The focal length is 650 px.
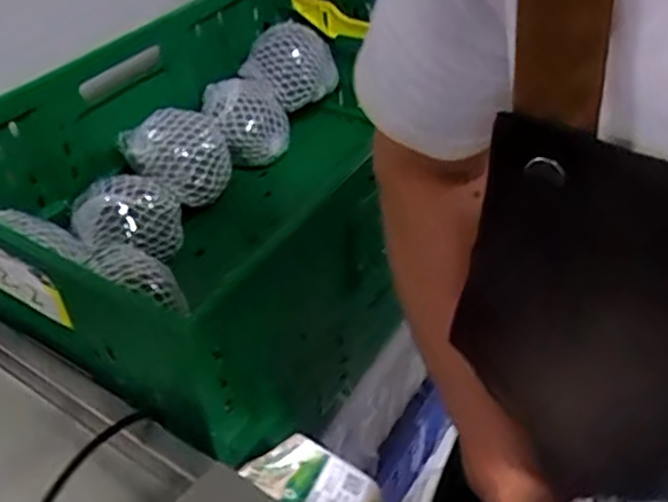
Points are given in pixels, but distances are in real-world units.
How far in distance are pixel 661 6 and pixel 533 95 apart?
1.89 inches

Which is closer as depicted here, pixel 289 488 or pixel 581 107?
pixel 581 107

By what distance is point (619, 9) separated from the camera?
0.202 m

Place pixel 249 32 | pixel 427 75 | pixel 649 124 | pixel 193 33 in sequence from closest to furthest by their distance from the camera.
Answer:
pixel 649 124 → pixel 427 75 → pixel 193 33 → pixel 249 32

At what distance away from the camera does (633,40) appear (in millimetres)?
202

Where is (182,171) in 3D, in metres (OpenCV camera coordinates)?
(-0.183, -0.097, 0.789)

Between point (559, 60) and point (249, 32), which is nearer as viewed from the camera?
point (559, 60)

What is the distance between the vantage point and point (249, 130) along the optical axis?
2.844 feet

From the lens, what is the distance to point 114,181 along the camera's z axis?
29.53 inches

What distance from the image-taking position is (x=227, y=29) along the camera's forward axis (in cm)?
93.6

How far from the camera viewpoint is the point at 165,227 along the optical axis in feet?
2.506

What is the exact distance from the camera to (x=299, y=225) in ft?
1.671

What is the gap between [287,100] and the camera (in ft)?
3.021

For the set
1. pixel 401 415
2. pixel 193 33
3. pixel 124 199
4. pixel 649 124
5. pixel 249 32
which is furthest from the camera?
pixel 401 415

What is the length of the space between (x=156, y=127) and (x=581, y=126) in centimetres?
65.4

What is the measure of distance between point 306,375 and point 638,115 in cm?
44.6

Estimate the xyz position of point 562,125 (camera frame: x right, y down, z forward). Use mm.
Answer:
(79, -44, 226)

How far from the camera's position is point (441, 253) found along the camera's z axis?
14.54 inches

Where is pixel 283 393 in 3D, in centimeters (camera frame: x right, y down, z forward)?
(-4.5, 12.7, 58.2)

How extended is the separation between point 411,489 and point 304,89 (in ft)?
2.597

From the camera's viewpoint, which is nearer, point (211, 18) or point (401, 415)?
point (211, 18)

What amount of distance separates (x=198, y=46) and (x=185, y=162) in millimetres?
204
